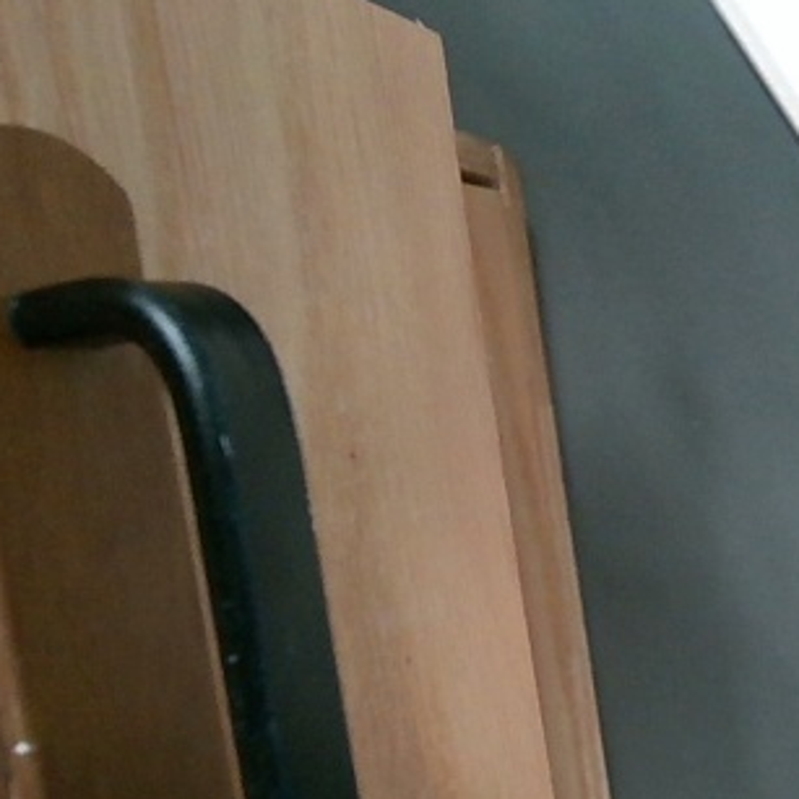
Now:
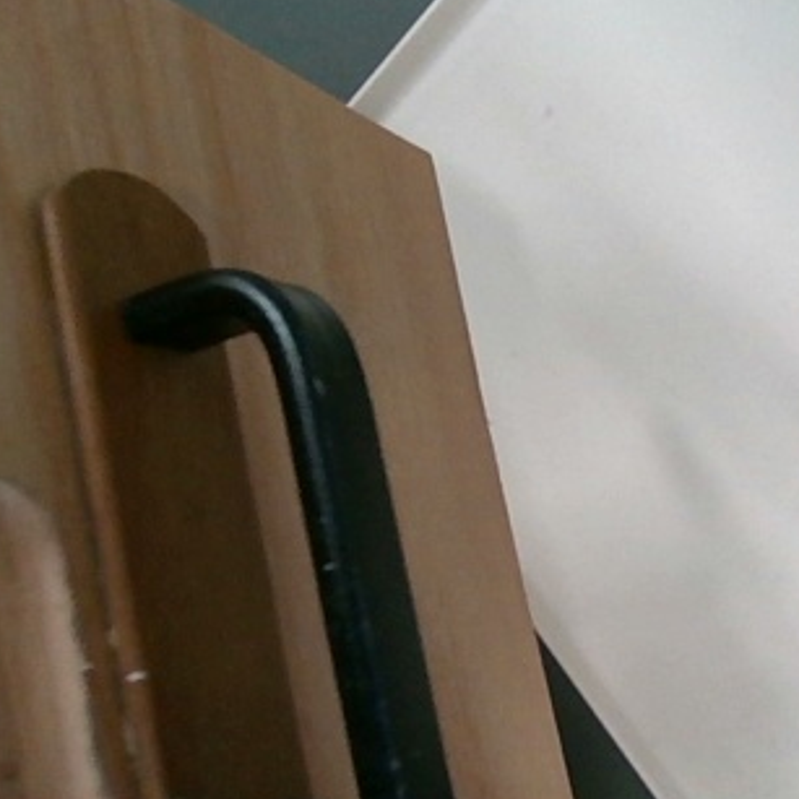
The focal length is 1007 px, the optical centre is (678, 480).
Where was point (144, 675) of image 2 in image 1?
moved
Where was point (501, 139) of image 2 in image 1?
out of view
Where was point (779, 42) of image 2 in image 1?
out of view
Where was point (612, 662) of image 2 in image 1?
out of view
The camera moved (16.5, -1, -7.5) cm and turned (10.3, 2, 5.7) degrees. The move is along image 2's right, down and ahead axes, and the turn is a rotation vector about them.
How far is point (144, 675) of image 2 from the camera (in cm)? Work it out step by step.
In image 1: it moved, so can't triangulate
Depth by eye ≈ 13.5 cm
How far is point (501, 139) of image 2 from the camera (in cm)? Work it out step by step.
In image 1: out of view, so can't triangulate
Depth by eye ≈ 42.9 cm
